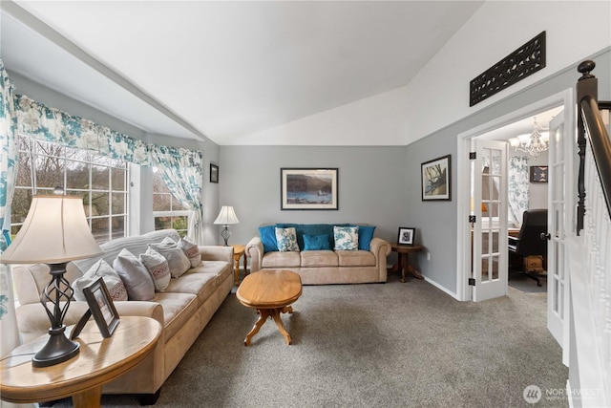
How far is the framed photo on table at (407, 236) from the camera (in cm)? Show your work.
Edge pixels: (397, 236), (415, 236)
Real size ~ 28.4 cm
Size in the image = 415 - 397 = 18 px
Focal length ~ 240 px
Distance from the camera = focal length * real size / size in the image = 240 * 28.4 / 18 = 378.7 cm
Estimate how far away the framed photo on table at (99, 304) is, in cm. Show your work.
Edge pixels: (90, 283), (113, 333)
Real size ~ 29.5 cm
Size in the image = sqrt((113 - 90)**2 + (333 - 283)**2) = 55 px
Distance from the camera = focal length * real size / size in the image = 240 * 29.5 / 55 = 128.7 cm
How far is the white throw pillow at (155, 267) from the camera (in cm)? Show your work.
Edge pixels: (148, 248), (167, 287)
Real size ~ 38.6 cm
Size in the image = sqrt((167 - 148)**2 + (287 - 248)**2) = 43 px
Distance from the camera = focal length * real size / size in the image = 240 * 38.6 / 43 = 215.4 cm
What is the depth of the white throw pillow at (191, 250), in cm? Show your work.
Edge pixels: (184, 236), (199, 265)
Real size ~ 37.6 cm
Size in the image = sqrt((199 - 184)**2 + (265 - 236)**2) = 33 px
Distance from the camera = focal length * real size / size in the image = 240 * 37.6 / 33 = 273.5 cm
